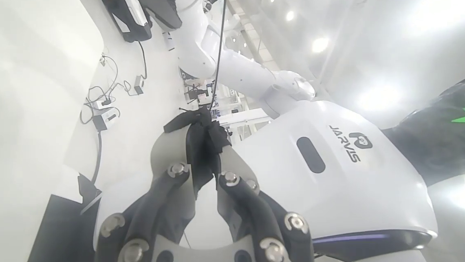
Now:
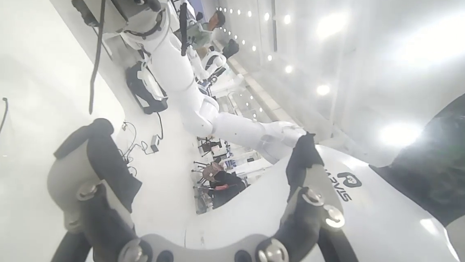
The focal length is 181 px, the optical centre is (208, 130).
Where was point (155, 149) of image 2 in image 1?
[139, 91]
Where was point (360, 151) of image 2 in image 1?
hidden
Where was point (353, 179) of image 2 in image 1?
[365, 140]
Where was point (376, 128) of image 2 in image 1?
[359, 91]
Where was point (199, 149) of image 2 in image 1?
[185, 96]
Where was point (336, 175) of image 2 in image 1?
[348, 134]
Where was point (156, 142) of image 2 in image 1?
[140, 83]
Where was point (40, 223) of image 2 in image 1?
[7, 162]
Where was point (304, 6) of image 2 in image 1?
out of view
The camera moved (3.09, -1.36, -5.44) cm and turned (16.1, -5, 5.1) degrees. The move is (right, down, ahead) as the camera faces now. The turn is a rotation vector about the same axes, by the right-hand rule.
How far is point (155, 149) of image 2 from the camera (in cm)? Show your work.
In image 1: (139, 91)
Lens distortion: small
Corrected for the turn = (139, 91) rotated by (-16.1, 5, -5.1) degrees = (157, 148)
Shift in x = 157 - 155 = 2 px, too small to triangulate
Estimated depth ≈ 261.7 cm
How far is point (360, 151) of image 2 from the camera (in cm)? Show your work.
In image 1: hidden, so can't triangulate
Estimated depth ≈ 437.9 cm
